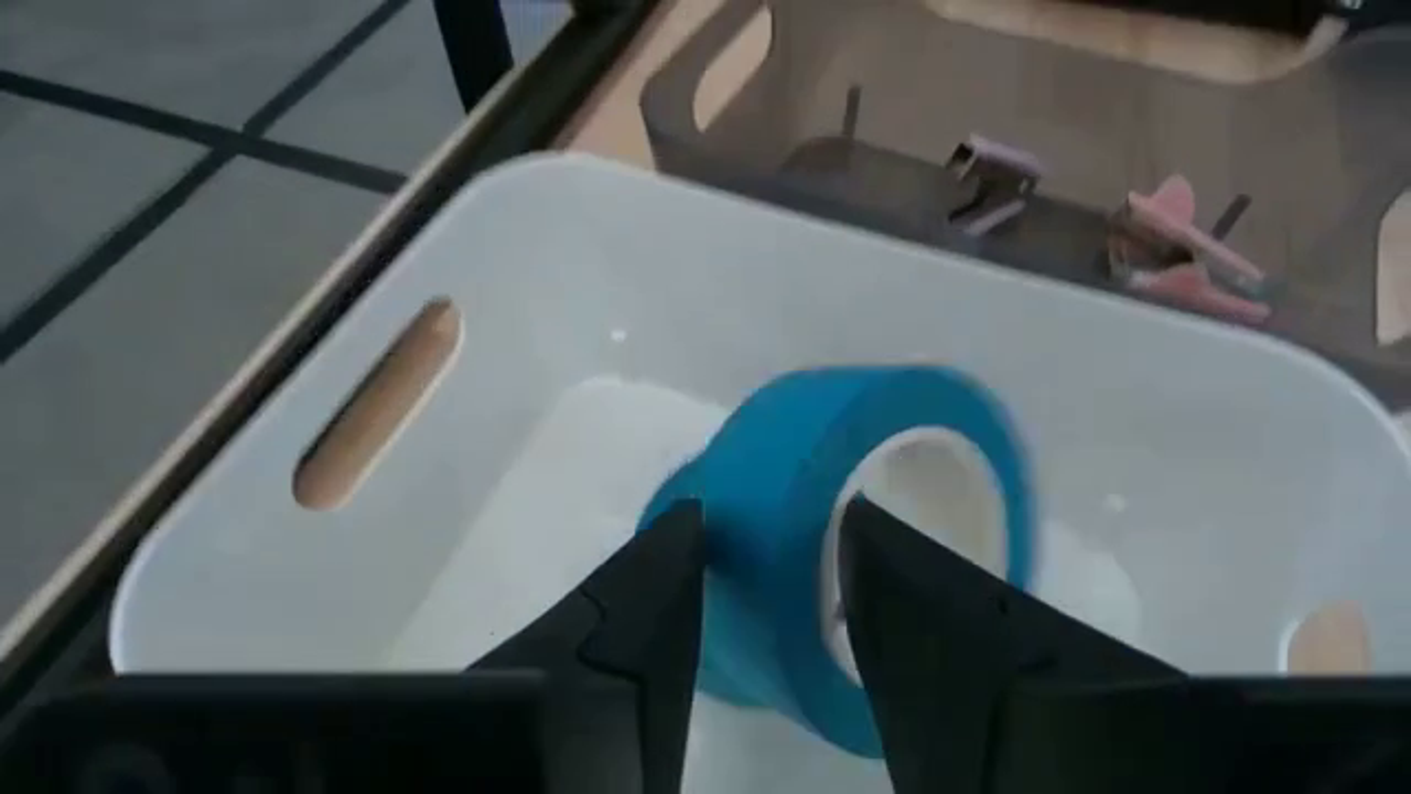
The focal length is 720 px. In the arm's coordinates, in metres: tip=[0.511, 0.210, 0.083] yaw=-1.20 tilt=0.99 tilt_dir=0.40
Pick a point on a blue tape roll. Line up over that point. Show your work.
Blue tape roll: pixel (770, 442)
Spot straight below the gripper: (776, 528)
Error right in the picture ≈ -0.002 m
Error up in the picture ≈ 0.007 m
Picture right, in the arm's axes = (cos(yaw), sin(yaw)) = (cos(-1.20), sin(-1.20)) = (0.362, -0.932)
Picture up, in the arm's axes = (-sin(yaw), cos(yaw)) = (0.932, 0.362)
Move = error right × picture right + error up × picture up = -0.002 × (0.362, -0.932) + 0.007 × (0.932, 0.362) = (0.006, 0.004) m
Target = tip + move = (0.511, 0.210) + (0.006, 0.004) = (0.517, 0.214) m
Distance to move = √(0.006² + 0.004²) = 0.007 m
Lined up already (within 0.02 m)? 0.007 < 0.02, so yes
